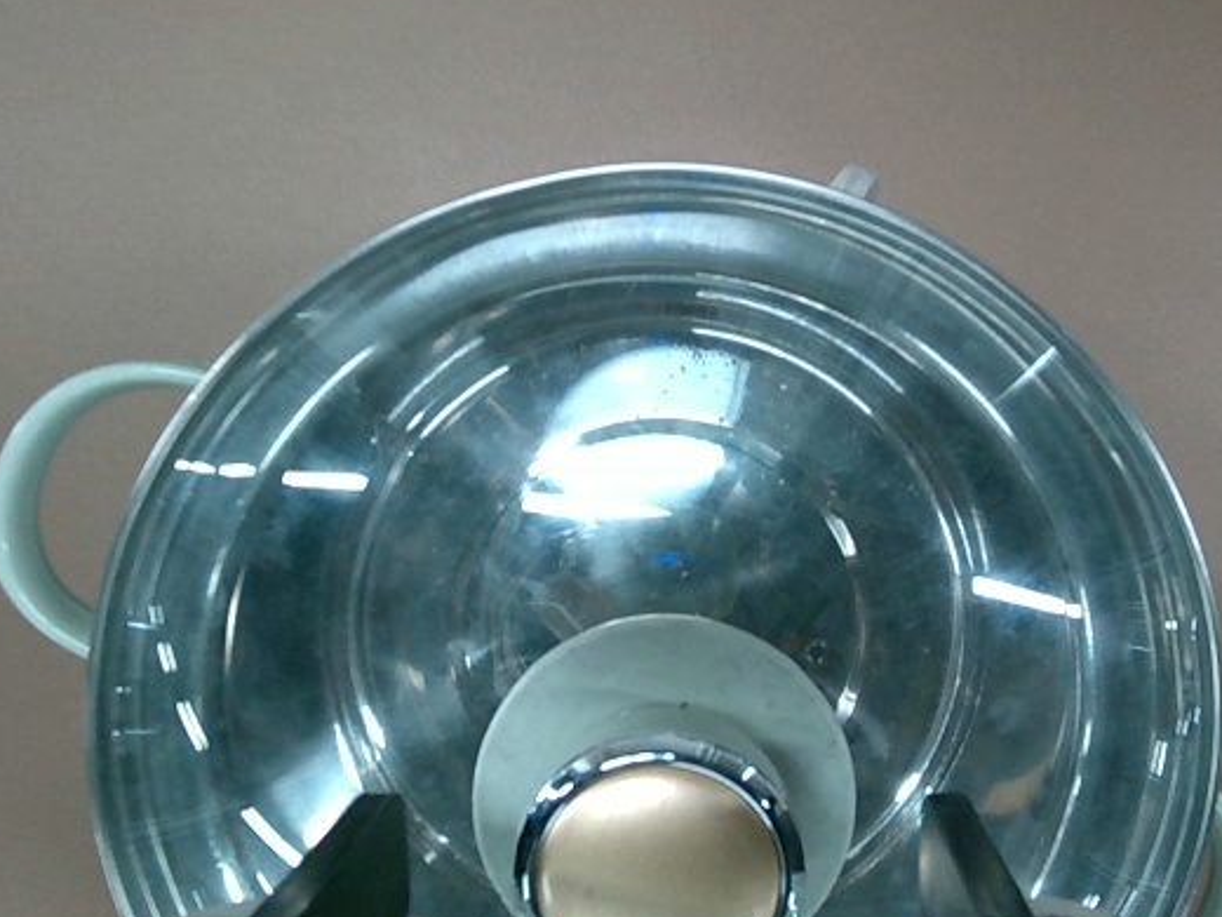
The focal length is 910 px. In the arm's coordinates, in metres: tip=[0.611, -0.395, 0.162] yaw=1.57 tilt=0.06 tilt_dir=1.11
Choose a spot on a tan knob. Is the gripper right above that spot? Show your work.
Tan knob: at (659, 873)
Spot straight below the gripper: (664, 815)
Error right in the picture ≈ 0.000 m
Error up in the picture ≈ 0.004 m
Picture right, in the arm's axes = (cos(yaw), sin(yaw)) = (cos(1.57), sin(1.57)) = (0.001, 1.000)
Picture up, in the arm's axes = (-sin(yaw), cos(yaw)) = (-1.000, 0.001)
Move = error right × picture right + error up × picture up = 0.000 × (0.001, 1.000) + 0.004 × (-1.000, 0.001) = (-0.004, 0.000) m
New position = tip + move = (0.611, -0.395) + (-0.004, 0.000) = (0.607, -0.395) m
Distance to move = √((-0.004)² + 0.000²) = 0.004 m
Lined up (within 0.02 m)? 0.004 < 0.02, so yes
